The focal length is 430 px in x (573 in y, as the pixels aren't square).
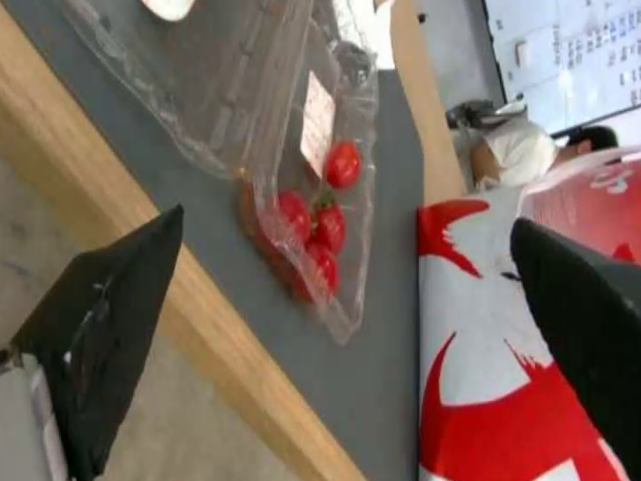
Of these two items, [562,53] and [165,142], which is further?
[562,53]

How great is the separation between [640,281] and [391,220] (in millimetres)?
339

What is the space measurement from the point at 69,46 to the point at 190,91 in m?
0.053

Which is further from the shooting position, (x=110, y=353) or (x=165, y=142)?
(x=165, y=142)

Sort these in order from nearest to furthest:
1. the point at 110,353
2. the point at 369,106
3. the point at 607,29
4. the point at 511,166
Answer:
the point at 110,353 < the point at 369,106 < the point at 511,166 < the point at 607,29

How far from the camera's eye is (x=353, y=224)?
26.9cm

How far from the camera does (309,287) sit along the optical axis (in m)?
0.216

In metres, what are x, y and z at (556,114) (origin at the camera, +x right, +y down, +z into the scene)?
(1.771, -0.709, 3.207)

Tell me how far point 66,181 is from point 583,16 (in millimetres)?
3287

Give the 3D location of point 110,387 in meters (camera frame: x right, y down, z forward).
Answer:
(-0.044, 0.023, 0.088)

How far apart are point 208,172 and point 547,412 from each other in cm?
27.8

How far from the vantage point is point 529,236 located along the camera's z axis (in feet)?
0.377

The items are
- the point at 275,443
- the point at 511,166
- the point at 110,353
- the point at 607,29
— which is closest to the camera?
the point at 110,353

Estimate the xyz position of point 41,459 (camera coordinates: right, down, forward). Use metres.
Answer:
(-0.041, 0.024, 0.062)

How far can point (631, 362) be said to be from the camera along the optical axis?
0.083m

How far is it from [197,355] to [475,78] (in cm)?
354.3

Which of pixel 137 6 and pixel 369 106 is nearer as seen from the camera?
pixel 137 6

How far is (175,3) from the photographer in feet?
0.598

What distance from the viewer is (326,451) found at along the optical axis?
0.826 ft

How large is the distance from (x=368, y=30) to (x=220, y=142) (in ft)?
0.802

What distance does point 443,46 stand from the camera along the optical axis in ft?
10.643

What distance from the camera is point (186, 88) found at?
187 mm

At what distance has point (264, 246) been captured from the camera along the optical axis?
0.728 ft
